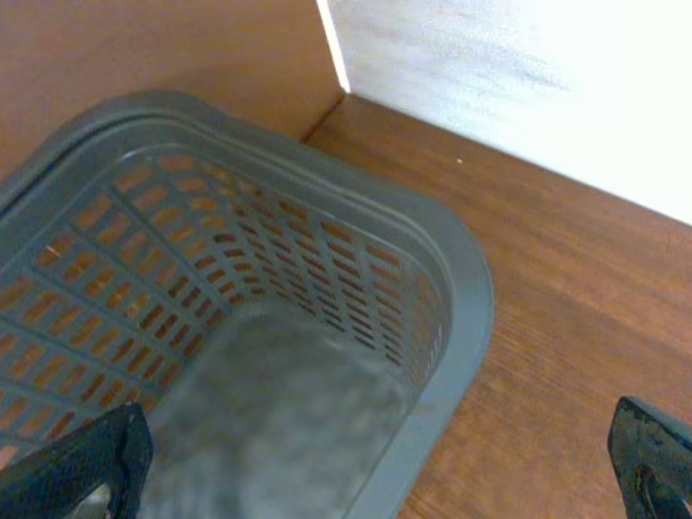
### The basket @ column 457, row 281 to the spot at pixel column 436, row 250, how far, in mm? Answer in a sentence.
The direct distance between the basket @ column 457, row 281 and the spot at pixel column 436, row 250 works out to 21mm.

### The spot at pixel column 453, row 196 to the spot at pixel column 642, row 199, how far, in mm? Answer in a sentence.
The direct distance between the spot at pixel column 453, row 196 and the spot at pixel column 642, row 199 works out to 221mm.

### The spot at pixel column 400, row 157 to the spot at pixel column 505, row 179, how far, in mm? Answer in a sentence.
The direct distance between the spot at pixel column 400, row 157 and the spot at pixel column 505, row 179 works out to 143mm.

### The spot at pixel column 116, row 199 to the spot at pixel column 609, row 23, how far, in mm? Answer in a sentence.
The direct distance between the spot at pixel column 116, row 199 and the spot at pixel column 609, row 23 works out to 436mm.

